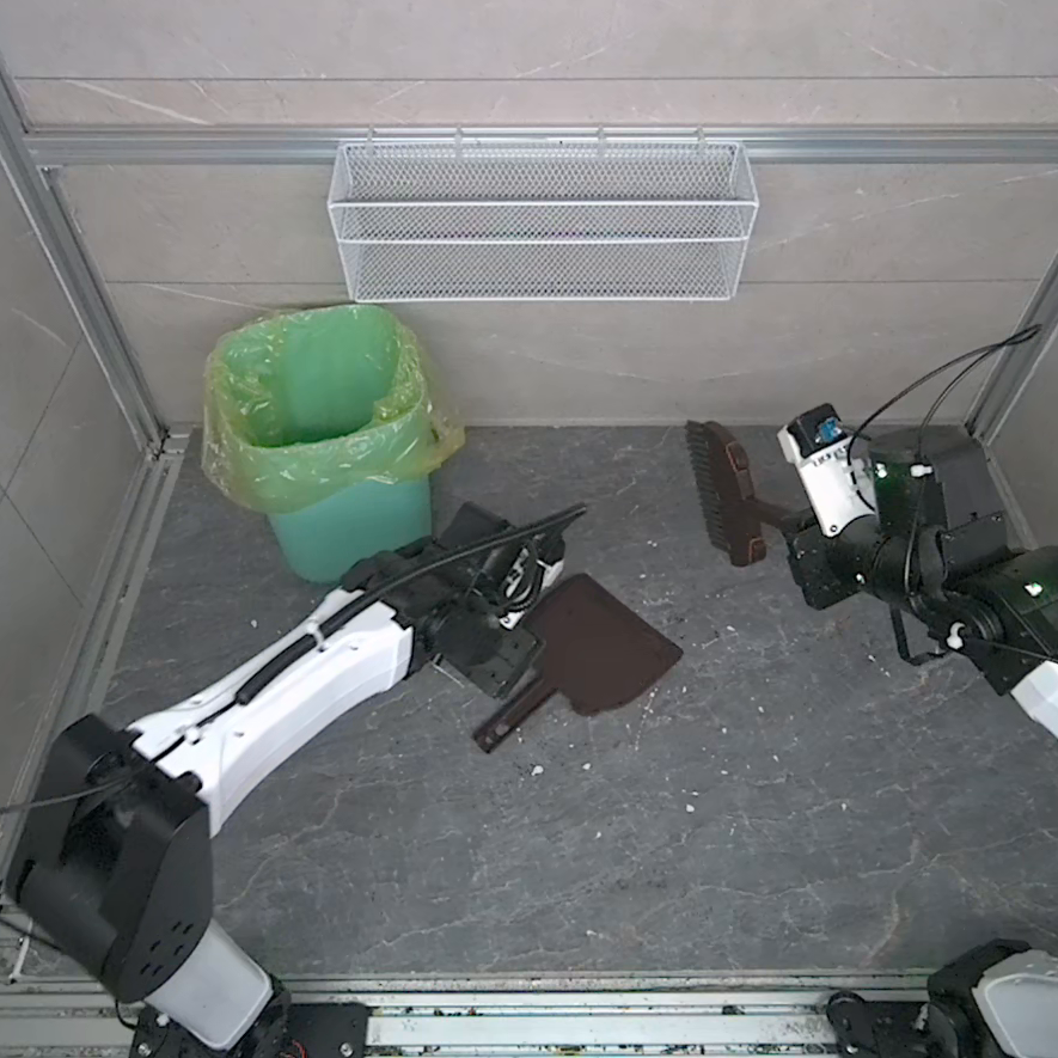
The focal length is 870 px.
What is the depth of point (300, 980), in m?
0.799
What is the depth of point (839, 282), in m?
1.087
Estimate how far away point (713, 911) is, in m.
0.833
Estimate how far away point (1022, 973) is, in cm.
63.0
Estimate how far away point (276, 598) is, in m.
1.053
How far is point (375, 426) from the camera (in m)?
0.879
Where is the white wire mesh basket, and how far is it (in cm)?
(405, 236), 95.5 cm
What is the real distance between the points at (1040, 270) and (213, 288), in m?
1.027
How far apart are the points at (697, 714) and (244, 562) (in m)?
0.580
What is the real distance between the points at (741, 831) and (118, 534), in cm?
88.1
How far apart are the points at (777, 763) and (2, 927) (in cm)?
71.3
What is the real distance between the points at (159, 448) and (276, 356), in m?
0.379
